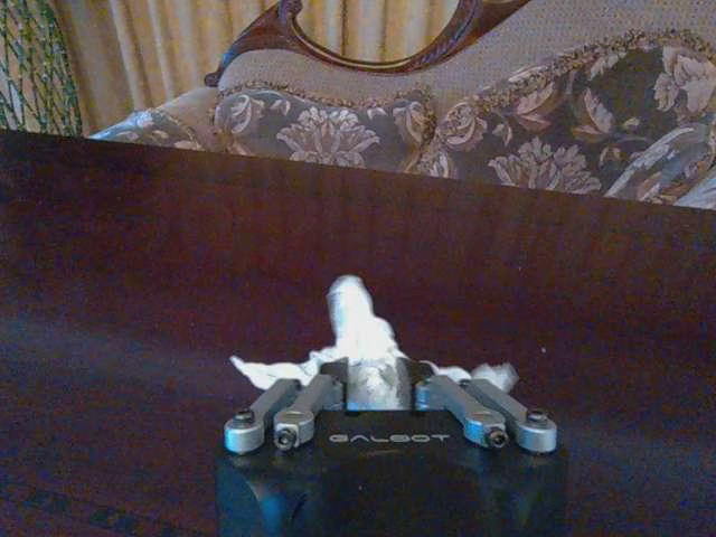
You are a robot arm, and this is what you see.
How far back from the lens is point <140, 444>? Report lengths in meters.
The camera is separated from point <140, 444> by 0.207 m.

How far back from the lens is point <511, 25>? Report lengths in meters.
The camera is separated from point <511, 25> by 1.345 m.

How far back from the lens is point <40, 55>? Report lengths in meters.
The camera is separated from point <40, 55> by 1.614 m.

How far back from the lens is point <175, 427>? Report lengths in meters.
The camera is separated from point <175, 427> by 0.215 m.

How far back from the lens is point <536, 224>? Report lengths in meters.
The camera is separated from point <536, 224> by 0.382 m.

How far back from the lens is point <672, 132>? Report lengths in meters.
The camera is separated from point <672, 132> by 1.051 m.

